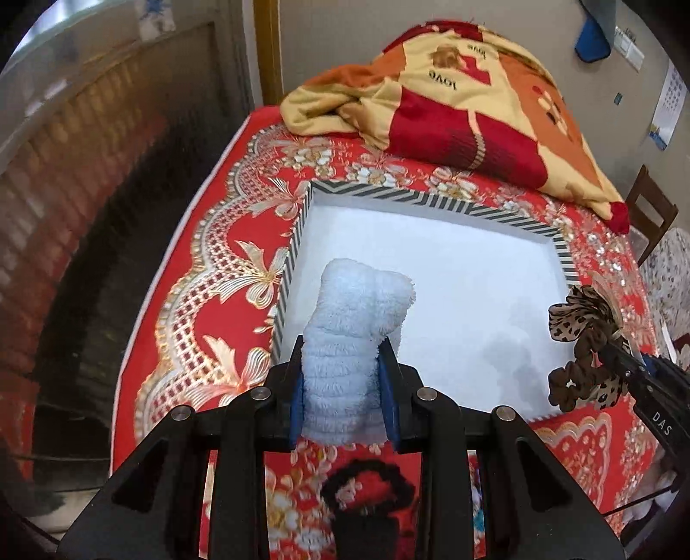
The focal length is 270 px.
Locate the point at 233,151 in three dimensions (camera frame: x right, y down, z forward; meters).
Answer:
(-0.161, -0.194, 0.339)

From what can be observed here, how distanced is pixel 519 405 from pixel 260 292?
0.270 meters

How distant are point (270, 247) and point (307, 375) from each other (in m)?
0.185

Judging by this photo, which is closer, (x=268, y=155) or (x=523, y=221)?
(x=523, y=221)

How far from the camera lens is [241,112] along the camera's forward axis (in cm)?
51.5

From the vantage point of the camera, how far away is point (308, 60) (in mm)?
522

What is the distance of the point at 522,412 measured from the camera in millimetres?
188

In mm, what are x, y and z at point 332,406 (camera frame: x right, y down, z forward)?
(-4, 48, 95)

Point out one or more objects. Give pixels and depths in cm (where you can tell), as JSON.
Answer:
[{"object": "wooden chair", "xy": [651, 211]}, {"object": "black scrunchie", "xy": [367, 487], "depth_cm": 16.1}, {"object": "fluffy light-blue scrunchie", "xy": [358, 328], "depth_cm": 10.5}]

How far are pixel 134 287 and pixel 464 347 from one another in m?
0.435

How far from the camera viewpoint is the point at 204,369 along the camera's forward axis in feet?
0.646

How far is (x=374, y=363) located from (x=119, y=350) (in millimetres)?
385

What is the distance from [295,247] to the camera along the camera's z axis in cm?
22.4

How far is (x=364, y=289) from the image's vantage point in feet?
0.366

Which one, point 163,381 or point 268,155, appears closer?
point 163,381

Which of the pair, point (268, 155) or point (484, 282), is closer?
point (484, 282)

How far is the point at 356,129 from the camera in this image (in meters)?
0.353

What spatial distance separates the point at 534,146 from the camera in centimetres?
31.9
